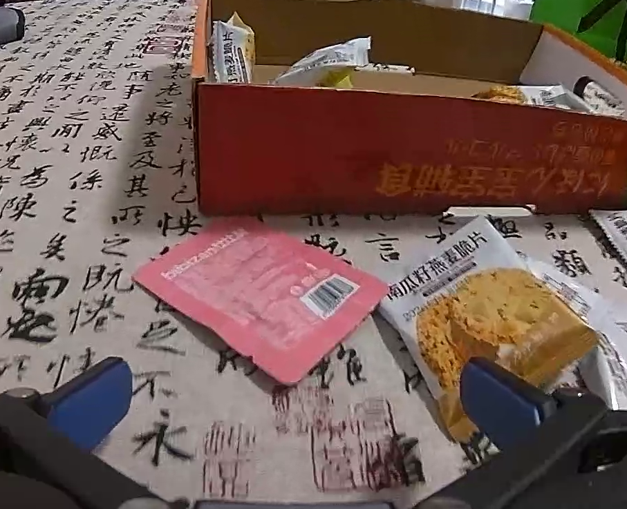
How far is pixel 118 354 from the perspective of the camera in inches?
7.07

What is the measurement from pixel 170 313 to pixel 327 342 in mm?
63

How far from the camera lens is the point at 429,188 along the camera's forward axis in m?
0.259

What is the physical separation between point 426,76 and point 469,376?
382mm

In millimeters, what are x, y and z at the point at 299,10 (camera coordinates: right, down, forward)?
(-10, -201, 394)

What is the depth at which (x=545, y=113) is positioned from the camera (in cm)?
23.4

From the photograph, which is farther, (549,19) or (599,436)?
(549,19)

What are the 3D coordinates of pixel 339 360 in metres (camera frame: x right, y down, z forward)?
(0.010, 0.040, 0.191)

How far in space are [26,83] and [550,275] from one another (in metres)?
0.399

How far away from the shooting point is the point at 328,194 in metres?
0.252

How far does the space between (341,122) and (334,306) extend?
3.21 inches

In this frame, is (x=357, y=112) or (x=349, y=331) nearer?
(x=349, y=331)

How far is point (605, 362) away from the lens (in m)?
0.185

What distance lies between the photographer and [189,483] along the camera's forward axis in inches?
5.72

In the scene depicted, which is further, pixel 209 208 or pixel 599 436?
pixel 209 208

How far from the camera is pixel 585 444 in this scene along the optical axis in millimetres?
79

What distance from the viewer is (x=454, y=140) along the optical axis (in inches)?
9.42
